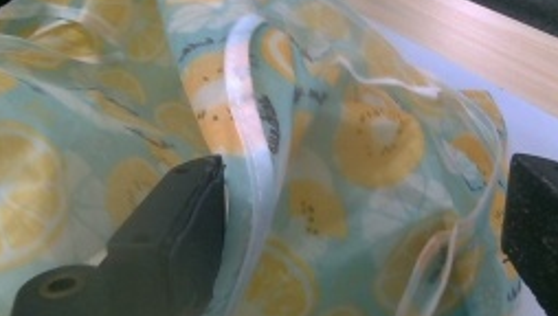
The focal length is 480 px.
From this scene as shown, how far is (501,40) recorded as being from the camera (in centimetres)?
43.7

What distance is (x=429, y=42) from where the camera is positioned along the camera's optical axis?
451 millimetres

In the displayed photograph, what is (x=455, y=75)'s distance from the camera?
15.64 inches

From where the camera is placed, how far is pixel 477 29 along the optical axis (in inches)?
17.81

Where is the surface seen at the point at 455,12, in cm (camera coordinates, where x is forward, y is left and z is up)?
(47.7, -18.3, 15.1)

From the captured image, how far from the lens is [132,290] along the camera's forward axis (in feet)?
0.226

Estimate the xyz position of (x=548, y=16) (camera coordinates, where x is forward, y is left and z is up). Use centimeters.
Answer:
(132.8, -78.9, 41.6)

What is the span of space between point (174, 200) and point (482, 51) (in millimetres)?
422

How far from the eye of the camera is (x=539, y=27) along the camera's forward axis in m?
1.315

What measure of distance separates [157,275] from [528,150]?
332mm

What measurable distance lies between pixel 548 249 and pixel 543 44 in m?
0.411

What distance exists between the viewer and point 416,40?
1.496 feet

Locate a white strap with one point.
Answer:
(258,130)

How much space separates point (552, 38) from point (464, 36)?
0.262 feet

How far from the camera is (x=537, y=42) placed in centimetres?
42.5
